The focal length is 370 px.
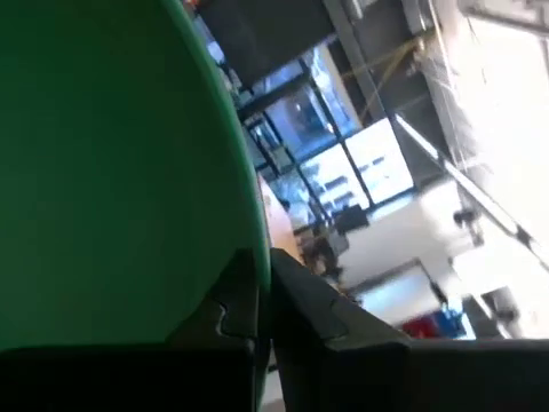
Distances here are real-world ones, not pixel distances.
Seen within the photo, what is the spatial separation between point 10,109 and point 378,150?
4818 millimetres

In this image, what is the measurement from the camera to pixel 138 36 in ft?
0.356

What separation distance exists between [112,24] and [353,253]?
4.478 m

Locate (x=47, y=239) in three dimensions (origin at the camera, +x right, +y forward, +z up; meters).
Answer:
(-0.093, 0.144, -0.014)

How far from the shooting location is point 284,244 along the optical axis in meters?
3.475

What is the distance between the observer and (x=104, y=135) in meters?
0.127

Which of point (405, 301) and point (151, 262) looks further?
point (405, 301)

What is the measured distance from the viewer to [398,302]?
397.6 cm

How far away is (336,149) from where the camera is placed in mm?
4666

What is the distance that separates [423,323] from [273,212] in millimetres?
1927

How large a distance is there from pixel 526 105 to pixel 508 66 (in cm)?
34.0

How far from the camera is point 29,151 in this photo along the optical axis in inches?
5.26

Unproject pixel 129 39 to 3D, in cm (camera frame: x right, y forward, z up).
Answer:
(-4.4, 11.0, 5.1)

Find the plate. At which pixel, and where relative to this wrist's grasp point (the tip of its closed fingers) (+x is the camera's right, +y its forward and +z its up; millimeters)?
(45,172), offset (-88, 26, 31)

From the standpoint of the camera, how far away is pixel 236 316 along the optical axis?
67 mm

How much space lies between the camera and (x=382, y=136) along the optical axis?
4667mm

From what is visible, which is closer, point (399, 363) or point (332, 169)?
point (399, 363)

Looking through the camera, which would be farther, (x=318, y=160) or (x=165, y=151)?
(x=318, y=160)
